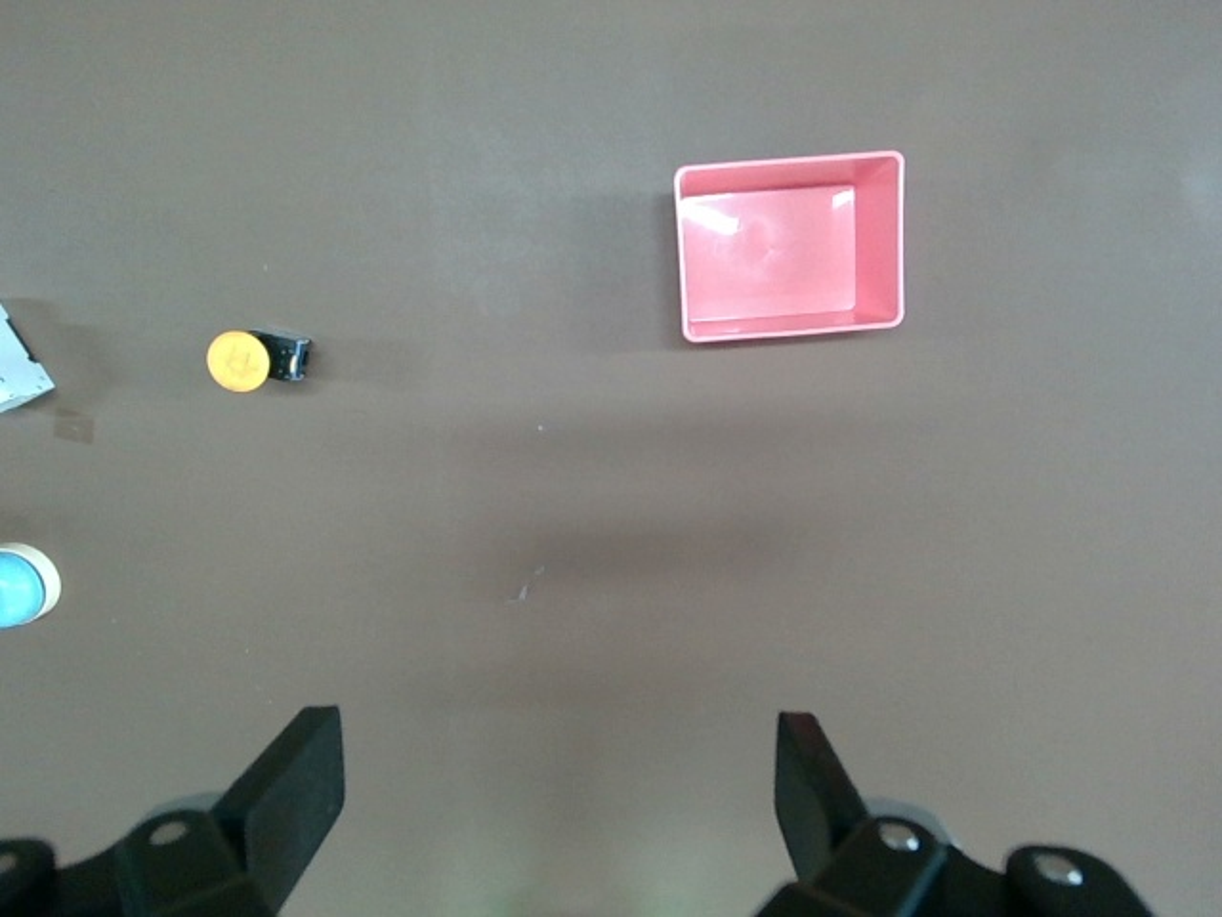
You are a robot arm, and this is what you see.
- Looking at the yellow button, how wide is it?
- A grasp on the yellow button requires a jaw opening of about 4.0 centimetres.
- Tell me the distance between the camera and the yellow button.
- The distance from the camera to the yellow button comes out to 47.2 centimetres.
